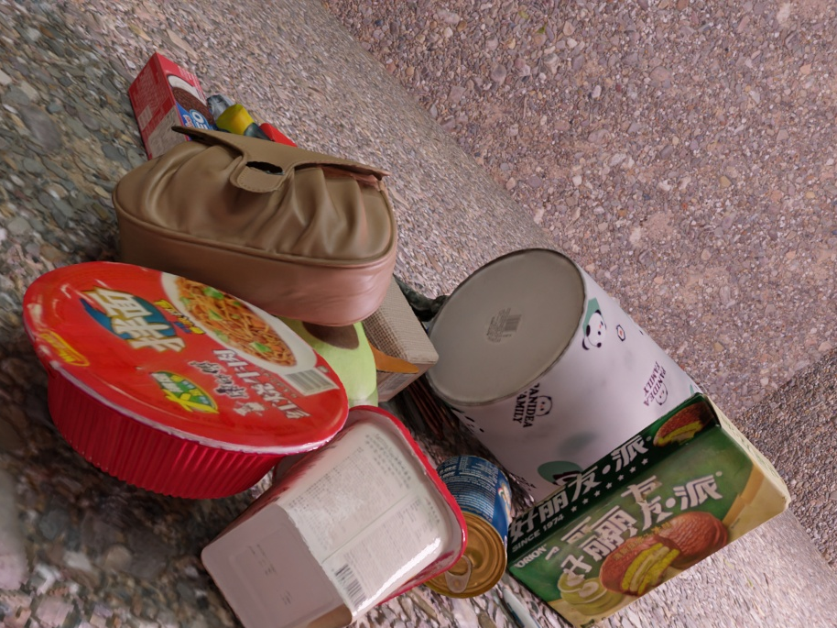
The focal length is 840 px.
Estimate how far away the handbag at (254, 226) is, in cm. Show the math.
Edge pixels: (112, 194), (395, 260)
Physical size ≈ 21.3 cm
Size in pixels = √((395 - 112)² + (260 - 194)²) = 291 px
Depth = focal length × physical size / size in pixels = 840 × 21.3 / 291 = 61.5 cm
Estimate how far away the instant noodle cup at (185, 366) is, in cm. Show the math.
Edge pixels: (22, 298), (343, 425)
Physical size ≈ 20.2 cm
Size in pixels = √((343 - 22)² + (425 - 298)²) = 345 px
Depth = focal length × physical size / size in pixels = 840 × 20.2 / 345 = 49.2 cm
